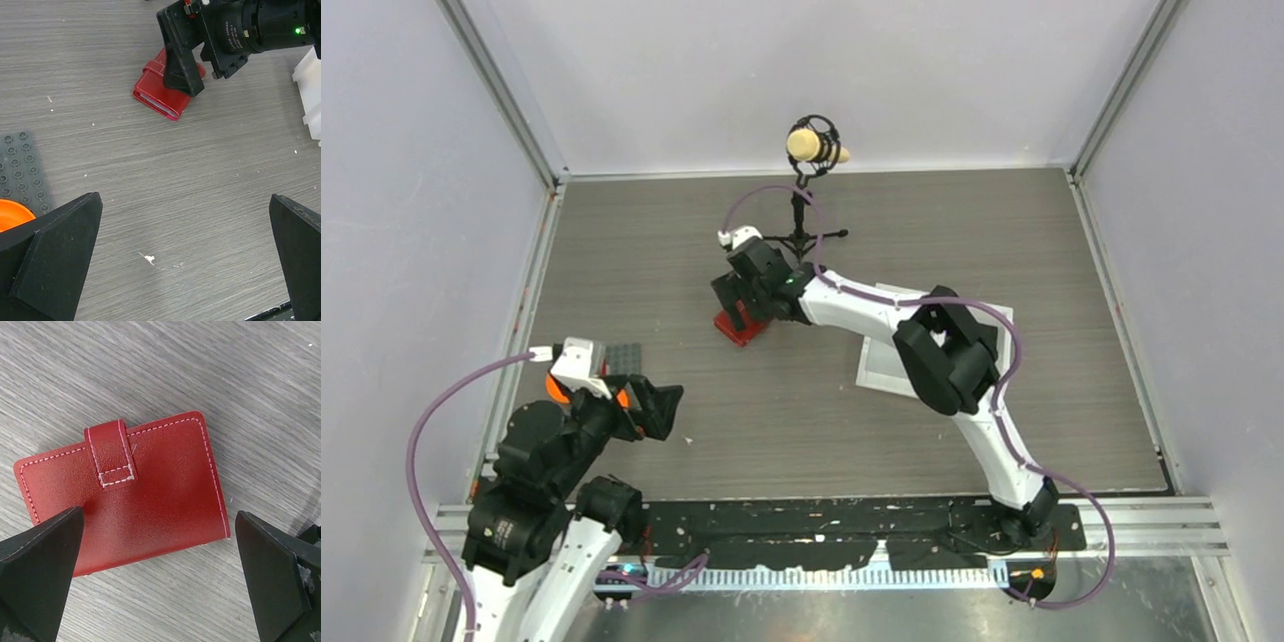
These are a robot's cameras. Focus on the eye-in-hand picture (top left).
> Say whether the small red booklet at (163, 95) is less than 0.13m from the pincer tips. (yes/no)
no
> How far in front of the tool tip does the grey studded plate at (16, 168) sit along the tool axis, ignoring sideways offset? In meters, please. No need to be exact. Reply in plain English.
In the pointing direction, the distance still to close between the jaws and the grey studded plate at (16, 168) is 0.13m.
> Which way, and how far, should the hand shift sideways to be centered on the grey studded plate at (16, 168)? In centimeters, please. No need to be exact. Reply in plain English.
I need to move sideways to line up with the grey studded plate at (16, 168), and the move is 20cm to the left.
